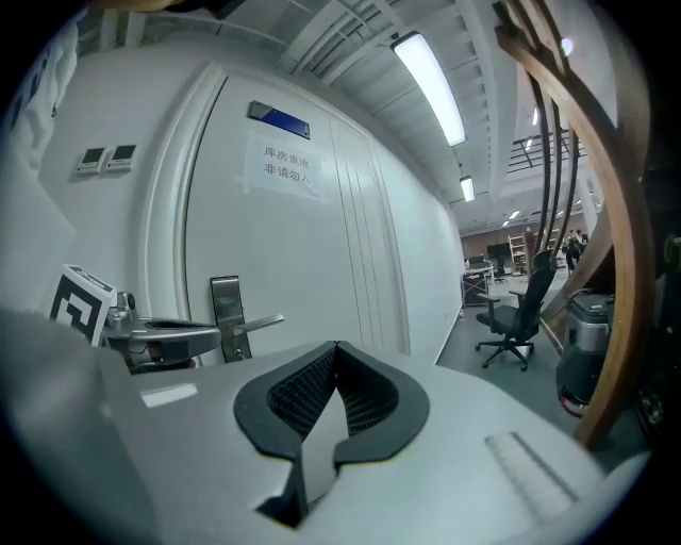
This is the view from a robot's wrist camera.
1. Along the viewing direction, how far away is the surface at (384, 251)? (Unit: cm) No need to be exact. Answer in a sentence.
The depth is 84 cm.
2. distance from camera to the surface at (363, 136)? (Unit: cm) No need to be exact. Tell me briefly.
Estimated at 89 cm.
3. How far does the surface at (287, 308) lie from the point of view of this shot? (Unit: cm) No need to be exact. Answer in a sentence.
I'd estimate 45 cm.
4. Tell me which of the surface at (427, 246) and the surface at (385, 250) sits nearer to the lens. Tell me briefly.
The surface at (385, 250).
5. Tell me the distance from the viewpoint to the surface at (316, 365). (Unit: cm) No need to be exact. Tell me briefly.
Roughly 8 cm.
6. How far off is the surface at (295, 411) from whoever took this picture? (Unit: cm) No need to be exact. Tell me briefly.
6 cm.
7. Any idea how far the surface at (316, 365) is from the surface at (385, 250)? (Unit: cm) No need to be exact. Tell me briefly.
About 83 cm, straight-line.
